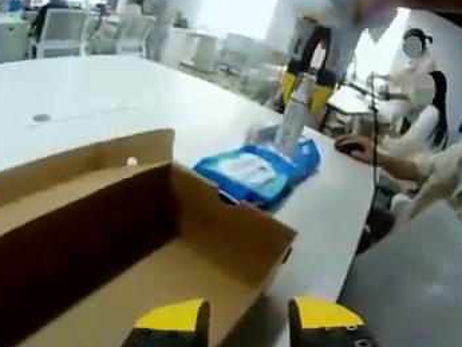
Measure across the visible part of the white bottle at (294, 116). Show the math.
Actual size ≈ 11.9 cm
Endpoints: (281, 153), (311, 75)
Size in pixels = sqrt((311 - 281)^2 + (153 - 75)^2) = 84 px
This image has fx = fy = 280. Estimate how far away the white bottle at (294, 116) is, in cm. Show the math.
Depth = focal length * actual size / size in pixels = 280 * 11.9 / 84 = 39.7 cm
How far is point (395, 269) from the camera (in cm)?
29.3
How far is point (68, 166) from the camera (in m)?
0.32
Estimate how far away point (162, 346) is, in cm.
6.9
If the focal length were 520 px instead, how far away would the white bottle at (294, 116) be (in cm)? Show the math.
Depth = focal length * actual size / size in pixels = 520 * 11.9 / 84 = 73.7 cm
